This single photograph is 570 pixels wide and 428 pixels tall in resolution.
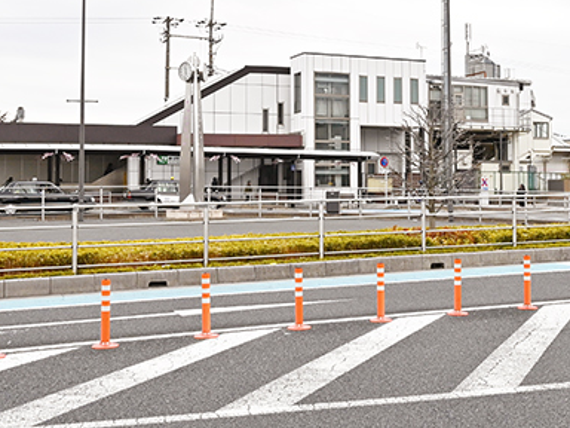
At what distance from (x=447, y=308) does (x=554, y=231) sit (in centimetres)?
991

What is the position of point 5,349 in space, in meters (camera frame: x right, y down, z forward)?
(-3.01, 1.46, 10.60)

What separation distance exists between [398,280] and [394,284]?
2.37 ft

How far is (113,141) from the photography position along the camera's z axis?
56464 mm

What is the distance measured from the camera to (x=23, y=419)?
748 centimetres

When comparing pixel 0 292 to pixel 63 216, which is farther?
pixel 63 216

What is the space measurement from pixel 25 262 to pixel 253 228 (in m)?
13.6

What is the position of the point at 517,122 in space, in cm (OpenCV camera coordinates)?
(1897, -741, 7283)

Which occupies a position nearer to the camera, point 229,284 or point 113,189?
point 229,284

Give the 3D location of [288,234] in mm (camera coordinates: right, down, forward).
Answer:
(101, 440, 20651)

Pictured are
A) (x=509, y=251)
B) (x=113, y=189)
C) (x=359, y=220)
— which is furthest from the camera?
(x=113, y=189)

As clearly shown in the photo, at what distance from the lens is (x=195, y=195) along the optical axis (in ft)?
129

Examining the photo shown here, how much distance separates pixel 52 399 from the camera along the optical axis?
8128 mm

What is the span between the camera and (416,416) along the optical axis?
7.11m

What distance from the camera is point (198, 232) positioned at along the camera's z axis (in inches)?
1077

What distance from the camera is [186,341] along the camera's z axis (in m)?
10.7

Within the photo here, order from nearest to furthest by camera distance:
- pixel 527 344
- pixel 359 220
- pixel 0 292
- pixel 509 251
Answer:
pixel 527 344 < pixel 0 292 < pixel 509 251 < pixel 359 220

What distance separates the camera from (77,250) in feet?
55.7

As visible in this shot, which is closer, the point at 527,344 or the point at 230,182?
the point at 527,344

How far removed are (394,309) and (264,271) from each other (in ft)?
16.0

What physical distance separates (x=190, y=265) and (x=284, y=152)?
32.8 meters

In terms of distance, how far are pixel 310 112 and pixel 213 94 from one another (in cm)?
729

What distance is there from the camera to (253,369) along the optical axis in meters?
9.04
